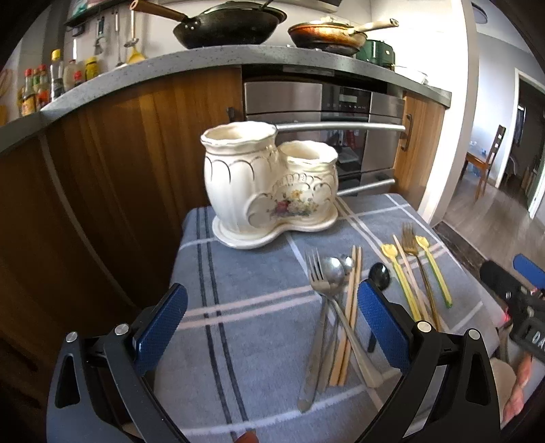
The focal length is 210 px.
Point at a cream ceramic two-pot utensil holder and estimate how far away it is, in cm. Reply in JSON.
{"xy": [264, 189], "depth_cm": 22.5}
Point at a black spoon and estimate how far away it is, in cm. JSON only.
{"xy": [379, 273], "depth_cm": 23.8}
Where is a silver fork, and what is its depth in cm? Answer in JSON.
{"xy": [373, 379], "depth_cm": 14.5}
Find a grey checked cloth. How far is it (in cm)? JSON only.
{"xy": [230, 374], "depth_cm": 15.9}
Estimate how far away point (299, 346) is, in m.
0.183
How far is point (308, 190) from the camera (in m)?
0.249
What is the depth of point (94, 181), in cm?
33.9
